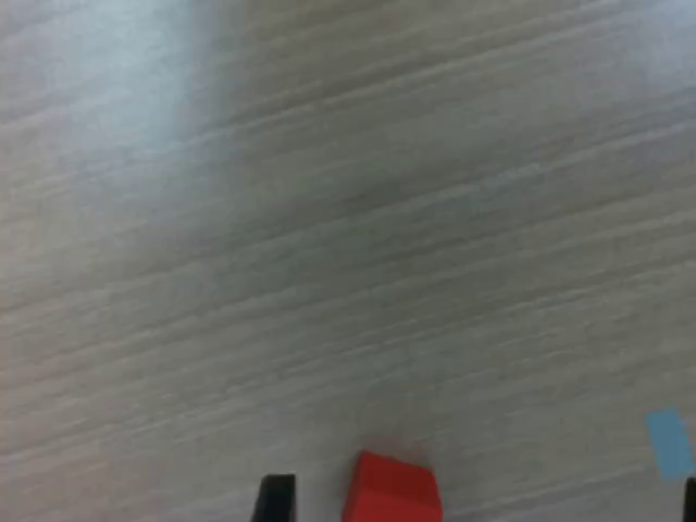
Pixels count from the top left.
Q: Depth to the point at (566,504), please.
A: 22.0 centimeters.
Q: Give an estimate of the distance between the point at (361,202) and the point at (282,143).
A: 3.1 centimeters.
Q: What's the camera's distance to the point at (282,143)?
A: 20.6 centimeters.
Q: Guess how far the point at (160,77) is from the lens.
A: 20.5 centimeters.
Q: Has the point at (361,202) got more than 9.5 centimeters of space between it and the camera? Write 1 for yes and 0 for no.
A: 1
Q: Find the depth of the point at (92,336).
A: 21.7 centimeters.
